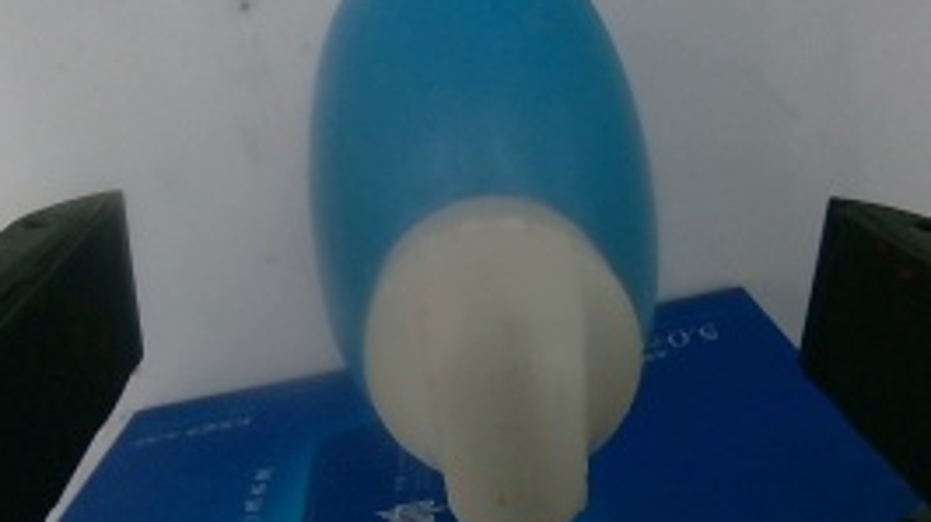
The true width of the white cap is 3.2 cm.
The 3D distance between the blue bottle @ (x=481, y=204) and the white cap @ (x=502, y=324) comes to 1.6 cm.
